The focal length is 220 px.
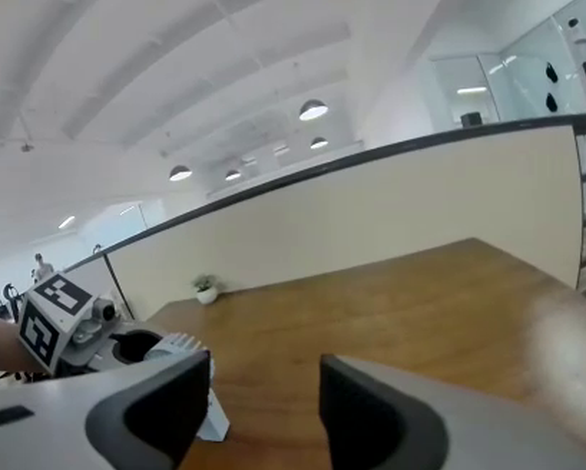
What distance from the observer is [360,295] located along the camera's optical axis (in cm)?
42.6

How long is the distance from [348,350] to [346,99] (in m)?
5.858

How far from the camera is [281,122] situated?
5.199m

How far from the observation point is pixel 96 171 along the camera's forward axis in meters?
3.262

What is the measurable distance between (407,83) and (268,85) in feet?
8.753

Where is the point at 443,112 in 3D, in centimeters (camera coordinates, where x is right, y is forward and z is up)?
(218.0, 261.5, 174.6)

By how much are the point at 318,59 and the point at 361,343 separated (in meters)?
4.985

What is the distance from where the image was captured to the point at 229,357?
1.085 feet

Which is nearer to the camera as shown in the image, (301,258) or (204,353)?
(204,353)

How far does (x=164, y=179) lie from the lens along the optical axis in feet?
16.463

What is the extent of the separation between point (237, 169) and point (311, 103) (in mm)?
3395

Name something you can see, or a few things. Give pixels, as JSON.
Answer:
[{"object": "fan", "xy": [176, 348]}]

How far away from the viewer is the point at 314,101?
3.589 m

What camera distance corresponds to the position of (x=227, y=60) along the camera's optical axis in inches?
120.58

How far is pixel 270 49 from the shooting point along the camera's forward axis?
10.247ft

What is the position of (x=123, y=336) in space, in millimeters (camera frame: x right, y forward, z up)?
(-191, 186, -116)

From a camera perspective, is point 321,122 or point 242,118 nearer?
point 242,118

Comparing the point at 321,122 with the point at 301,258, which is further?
the point at 321,122
